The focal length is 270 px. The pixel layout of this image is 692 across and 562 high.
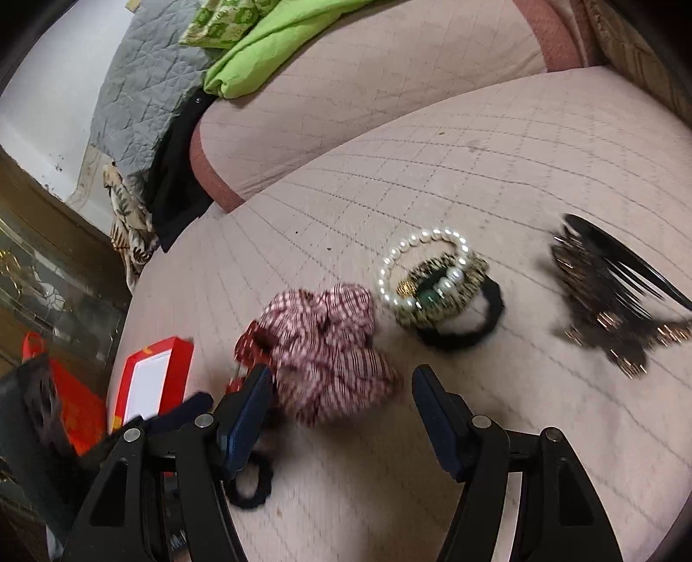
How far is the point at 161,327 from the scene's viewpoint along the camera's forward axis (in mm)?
413

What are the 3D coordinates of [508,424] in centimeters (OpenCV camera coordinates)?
(8.2, 6.2, 10.1)

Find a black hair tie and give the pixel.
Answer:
[459,333]

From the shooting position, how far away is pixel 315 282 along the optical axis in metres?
0.227

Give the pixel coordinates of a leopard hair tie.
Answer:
(476,264)

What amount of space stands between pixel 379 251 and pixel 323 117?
288mm

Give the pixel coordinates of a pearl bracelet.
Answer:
[398,255]

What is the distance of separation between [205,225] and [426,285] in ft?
1.810

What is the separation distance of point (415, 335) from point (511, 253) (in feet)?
0.262

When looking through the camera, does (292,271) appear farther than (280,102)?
No

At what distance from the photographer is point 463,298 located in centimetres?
13.2

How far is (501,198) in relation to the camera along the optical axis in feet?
0.513

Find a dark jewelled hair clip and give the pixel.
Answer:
[606,294]

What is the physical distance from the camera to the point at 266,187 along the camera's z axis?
0.466 metres

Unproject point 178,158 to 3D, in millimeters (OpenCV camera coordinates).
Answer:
(-374, -321, 465)

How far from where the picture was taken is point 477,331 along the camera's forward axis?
0.131 metres

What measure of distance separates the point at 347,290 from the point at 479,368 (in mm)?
89

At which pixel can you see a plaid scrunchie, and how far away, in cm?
[329,346], 14.4 cm

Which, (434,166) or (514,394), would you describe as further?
(434,166)

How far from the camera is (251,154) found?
1.339 ft

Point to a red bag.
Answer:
[74, 402]

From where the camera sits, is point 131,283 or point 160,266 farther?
point 131,283

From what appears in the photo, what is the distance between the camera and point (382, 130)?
1.008 feet
